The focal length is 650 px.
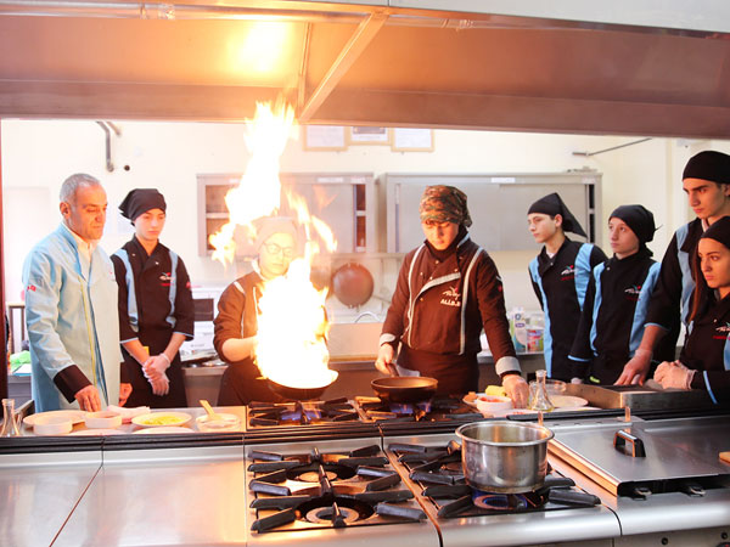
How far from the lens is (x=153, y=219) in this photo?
381 cm

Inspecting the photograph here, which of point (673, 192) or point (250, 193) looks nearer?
point (250, 193)

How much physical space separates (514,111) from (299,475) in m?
1.67

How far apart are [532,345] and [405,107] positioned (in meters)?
2.72

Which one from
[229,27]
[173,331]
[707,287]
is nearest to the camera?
[229,27]

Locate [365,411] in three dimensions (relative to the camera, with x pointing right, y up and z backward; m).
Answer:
(0.00, -0.49, -2.29)

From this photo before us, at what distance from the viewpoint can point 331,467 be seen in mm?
1764

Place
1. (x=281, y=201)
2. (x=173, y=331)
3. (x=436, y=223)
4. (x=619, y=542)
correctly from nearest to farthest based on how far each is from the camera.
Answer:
(x=619, y=542), (x=436, y=223), (x=173, y=331), (x=281, y=201)

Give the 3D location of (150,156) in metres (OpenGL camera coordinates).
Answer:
(-2.16, 1.18, -6.48)

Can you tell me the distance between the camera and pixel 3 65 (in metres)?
2.09

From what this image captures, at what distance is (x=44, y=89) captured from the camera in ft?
7.30

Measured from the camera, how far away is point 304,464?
1760 millimetres

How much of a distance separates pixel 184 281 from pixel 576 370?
251cm

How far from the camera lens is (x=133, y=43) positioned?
2006 millimetres

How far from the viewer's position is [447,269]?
10.5ft

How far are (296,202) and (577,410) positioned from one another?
4474 mm

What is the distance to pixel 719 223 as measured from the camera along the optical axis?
2.52m

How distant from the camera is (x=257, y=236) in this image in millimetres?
3588

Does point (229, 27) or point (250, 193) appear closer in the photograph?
point (229, 27)

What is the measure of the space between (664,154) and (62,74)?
5.76m

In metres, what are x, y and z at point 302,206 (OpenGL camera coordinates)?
(-0.61, 0.66, -6.28)

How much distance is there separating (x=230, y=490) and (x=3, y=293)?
131cm

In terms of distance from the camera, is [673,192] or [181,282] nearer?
[181,282]
